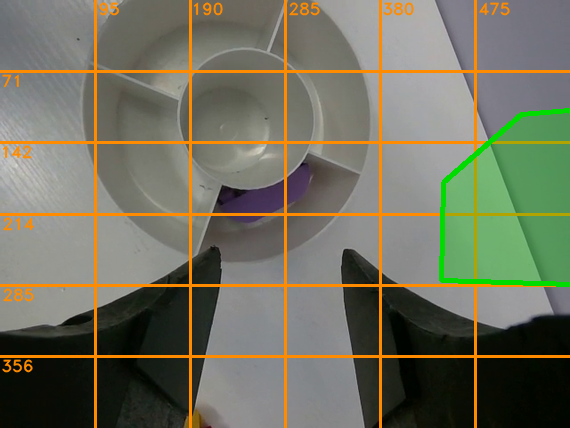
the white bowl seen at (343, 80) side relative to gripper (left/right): Right
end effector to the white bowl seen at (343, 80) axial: 11.5 cm
